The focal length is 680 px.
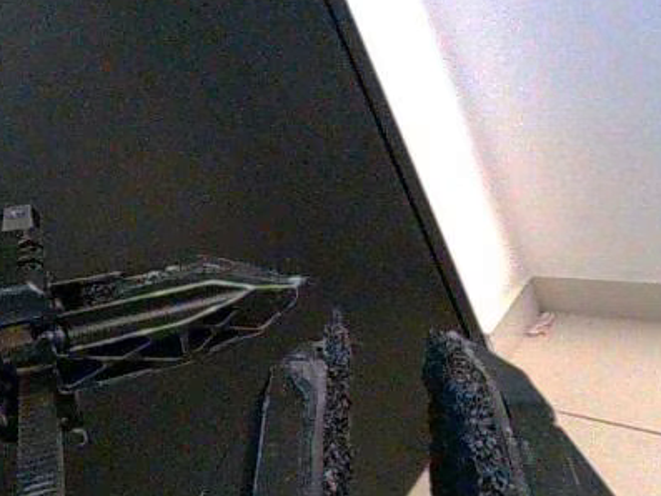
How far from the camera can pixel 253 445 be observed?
0.080 meters

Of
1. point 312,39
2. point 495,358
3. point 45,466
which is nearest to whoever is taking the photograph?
point 495,358

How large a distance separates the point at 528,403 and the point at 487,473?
0.61 inches

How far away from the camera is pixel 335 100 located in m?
0.919

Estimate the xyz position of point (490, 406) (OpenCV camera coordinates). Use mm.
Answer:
(20, 20, 85)

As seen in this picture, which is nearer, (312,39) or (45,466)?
(45,466)

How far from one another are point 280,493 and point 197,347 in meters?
0.107

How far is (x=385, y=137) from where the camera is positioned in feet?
3.197

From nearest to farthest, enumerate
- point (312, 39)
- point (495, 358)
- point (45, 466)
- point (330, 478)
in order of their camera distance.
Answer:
point (330, 478)
point (495, 358)
point (45, 466)
point (312, 39)

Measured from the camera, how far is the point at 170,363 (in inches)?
6.91

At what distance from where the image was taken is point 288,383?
89mm

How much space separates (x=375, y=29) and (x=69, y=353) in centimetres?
88.3

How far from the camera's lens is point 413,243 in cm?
100.9

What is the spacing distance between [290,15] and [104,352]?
0.778m

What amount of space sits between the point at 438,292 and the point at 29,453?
90.5cm

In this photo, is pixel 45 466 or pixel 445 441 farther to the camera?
pixel 45 466

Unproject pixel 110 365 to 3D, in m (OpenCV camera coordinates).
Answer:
(-0.055, 0.029, 0.167)

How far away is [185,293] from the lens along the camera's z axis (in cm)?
17.0

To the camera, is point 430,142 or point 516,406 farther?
point 430,142

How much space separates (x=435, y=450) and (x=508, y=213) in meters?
1.078

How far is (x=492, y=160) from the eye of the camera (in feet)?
3.588

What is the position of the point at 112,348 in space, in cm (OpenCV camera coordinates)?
(-5.4, 2.5, 16.5)

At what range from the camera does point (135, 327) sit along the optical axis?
0.543 feet
